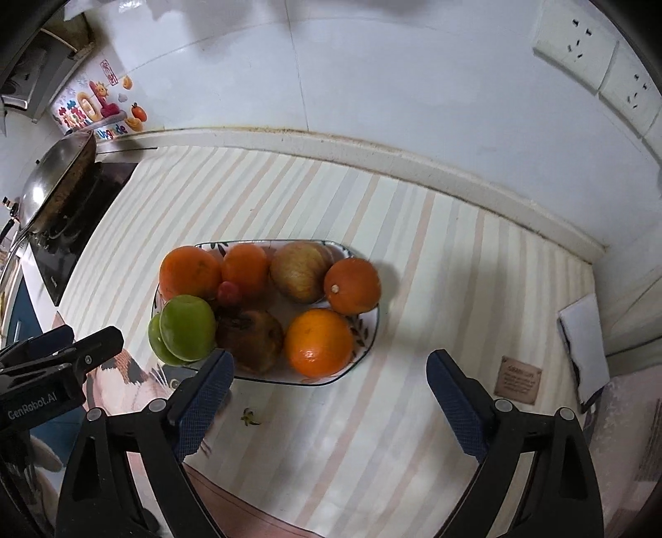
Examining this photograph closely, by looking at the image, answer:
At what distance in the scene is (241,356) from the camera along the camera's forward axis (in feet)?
0.69

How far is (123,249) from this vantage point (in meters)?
0.35

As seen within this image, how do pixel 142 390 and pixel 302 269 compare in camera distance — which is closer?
pixel 302 269

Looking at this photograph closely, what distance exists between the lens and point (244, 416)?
24.3cm

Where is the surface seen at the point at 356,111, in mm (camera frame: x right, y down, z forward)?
(36, -225, 284)

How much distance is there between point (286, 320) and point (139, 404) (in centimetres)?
24.9

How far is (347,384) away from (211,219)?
0.30 metres

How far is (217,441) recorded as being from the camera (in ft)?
0.76

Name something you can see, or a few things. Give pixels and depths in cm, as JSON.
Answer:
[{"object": "plate", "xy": [369, 331], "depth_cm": 24.6}]

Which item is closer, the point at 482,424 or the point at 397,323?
the point at 482,424

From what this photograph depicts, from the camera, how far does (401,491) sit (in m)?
0.20

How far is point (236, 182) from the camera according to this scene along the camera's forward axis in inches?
14.83

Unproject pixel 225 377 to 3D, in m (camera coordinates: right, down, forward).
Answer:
(-0.047, 0.044, 0.105)

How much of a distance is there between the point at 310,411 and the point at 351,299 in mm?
129

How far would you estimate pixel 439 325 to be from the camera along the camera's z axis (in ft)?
0.88

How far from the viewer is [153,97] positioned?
0.33 m

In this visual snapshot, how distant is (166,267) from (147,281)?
14.0 centimetres

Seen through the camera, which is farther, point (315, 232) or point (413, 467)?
point (315, 232)
